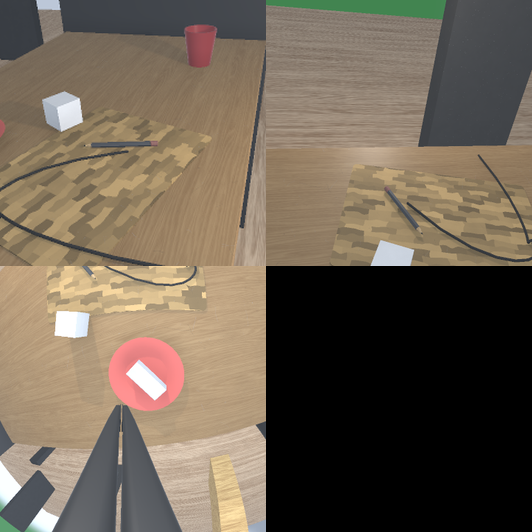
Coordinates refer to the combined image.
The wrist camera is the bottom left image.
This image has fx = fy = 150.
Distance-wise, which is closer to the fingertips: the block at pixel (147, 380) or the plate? block
